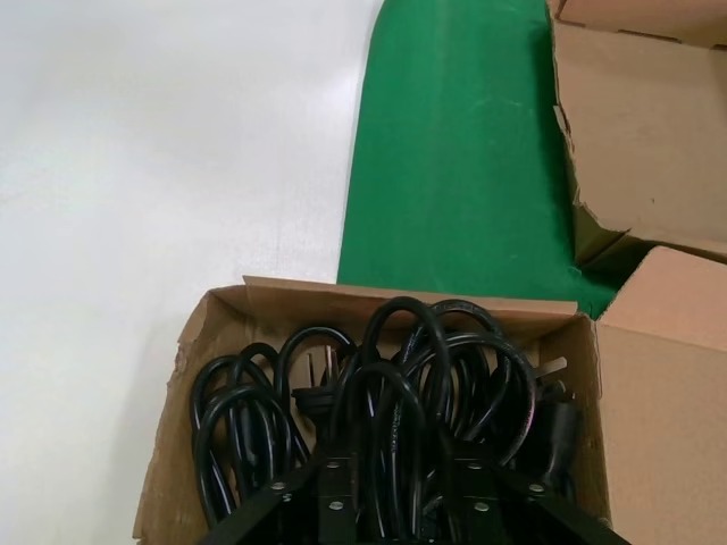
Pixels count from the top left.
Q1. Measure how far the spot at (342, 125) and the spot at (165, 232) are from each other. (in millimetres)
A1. 152 mm

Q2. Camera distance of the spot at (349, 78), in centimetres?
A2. 36.1 cm

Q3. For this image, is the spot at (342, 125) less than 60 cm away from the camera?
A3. Yes

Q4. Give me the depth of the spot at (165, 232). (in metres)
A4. 0.297 m

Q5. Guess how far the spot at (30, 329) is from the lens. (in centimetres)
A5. 26.6 cm

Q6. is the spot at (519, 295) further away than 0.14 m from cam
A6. Yes

